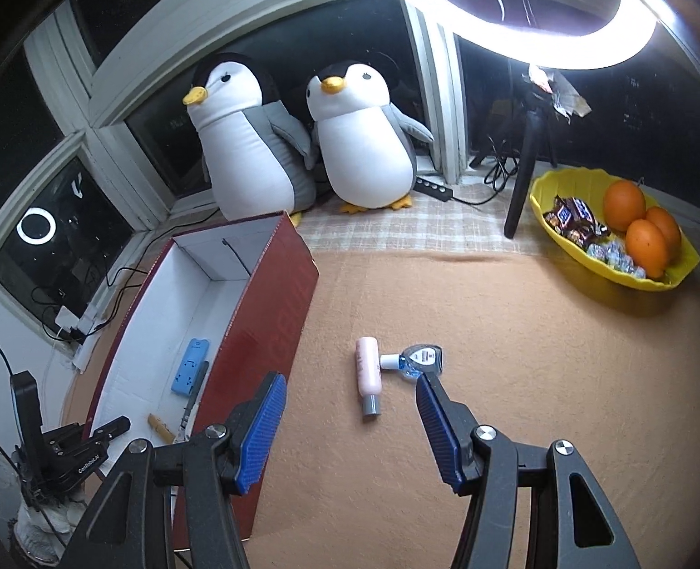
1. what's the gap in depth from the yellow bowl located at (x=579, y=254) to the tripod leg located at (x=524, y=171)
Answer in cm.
4.1
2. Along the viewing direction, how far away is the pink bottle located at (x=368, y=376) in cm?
23.6
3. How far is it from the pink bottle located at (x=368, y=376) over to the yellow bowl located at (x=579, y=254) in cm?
25.3
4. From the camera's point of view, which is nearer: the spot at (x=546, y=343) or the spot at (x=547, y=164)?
spot at (x=546, y=343)
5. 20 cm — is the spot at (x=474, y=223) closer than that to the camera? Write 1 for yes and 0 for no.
0
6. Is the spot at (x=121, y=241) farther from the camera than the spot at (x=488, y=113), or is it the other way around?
spot at (x=121, y=241)
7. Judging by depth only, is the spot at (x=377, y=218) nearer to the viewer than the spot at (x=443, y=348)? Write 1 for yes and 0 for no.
0
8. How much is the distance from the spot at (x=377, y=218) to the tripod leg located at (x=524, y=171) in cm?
21.2
